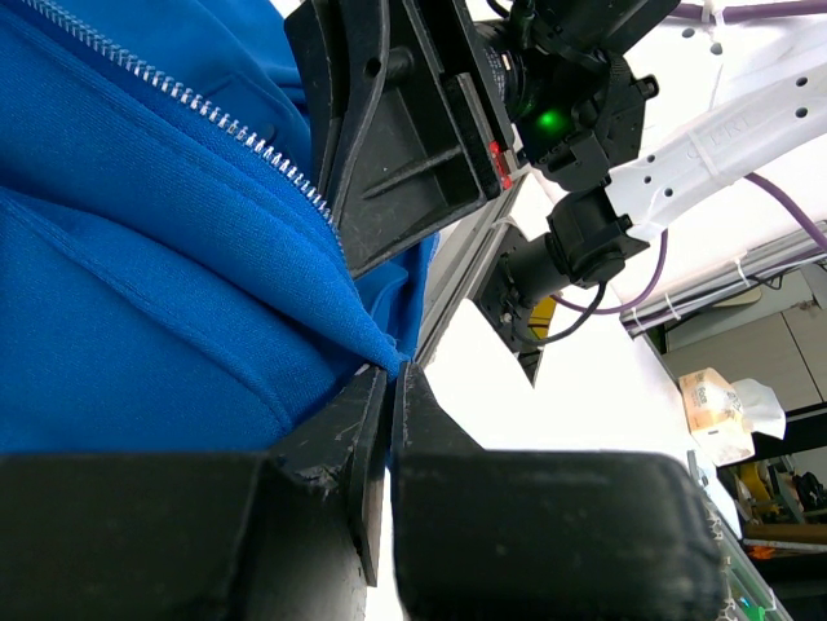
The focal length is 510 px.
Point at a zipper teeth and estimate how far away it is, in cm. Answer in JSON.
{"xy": [204, 110], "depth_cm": 11.4}
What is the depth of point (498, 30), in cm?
23.8
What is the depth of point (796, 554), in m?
4.124
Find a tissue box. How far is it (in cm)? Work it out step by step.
Position in the image: (713, 406)
Edge pixels: (701, 370), (732, 462)
Span in pixels = sqrt((732 - 701)^2 + (462 - 370)^2) = 97 px
Physical span ≈ 16.9 cm
Distance from the camera = focal length * physical span / span in pixels = 510 * 16.9 / 97 = 88.9 cm
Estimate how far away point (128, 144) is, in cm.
11.3
